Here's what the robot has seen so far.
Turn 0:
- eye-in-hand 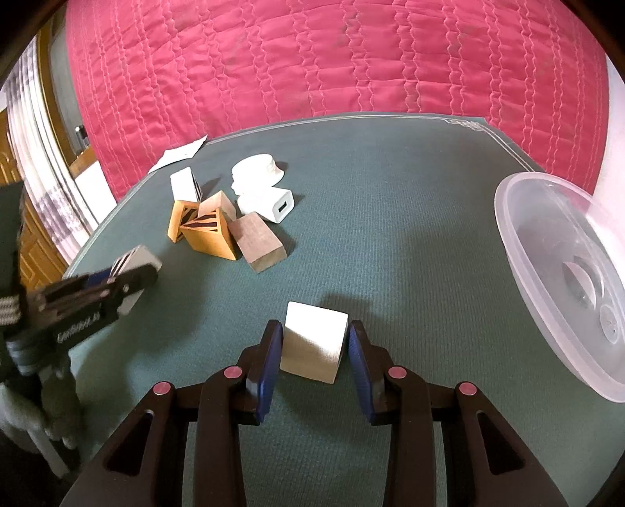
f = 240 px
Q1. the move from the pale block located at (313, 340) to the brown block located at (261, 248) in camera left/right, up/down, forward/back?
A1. 3.7 centimetres left, then 4.8 centimetres up, then 5.9 centimetres forward

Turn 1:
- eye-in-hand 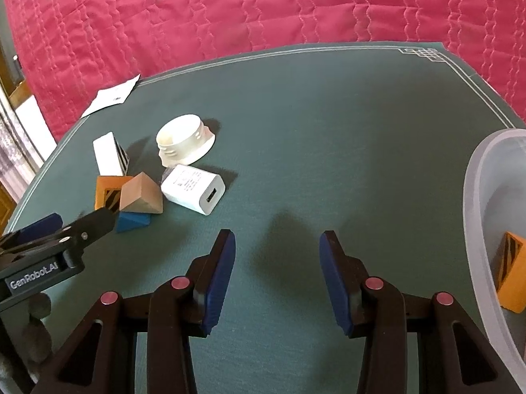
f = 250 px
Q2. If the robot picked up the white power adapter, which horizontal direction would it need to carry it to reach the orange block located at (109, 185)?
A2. left

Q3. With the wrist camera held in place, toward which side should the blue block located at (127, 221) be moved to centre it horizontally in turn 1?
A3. right

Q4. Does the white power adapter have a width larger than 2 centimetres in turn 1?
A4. yes

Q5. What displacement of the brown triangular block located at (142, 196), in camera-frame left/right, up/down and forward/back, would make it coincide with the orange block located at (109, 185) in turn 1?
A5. 4.9 centimetres left, then 0.7 centimetres up, then 1.7 centimetres forward

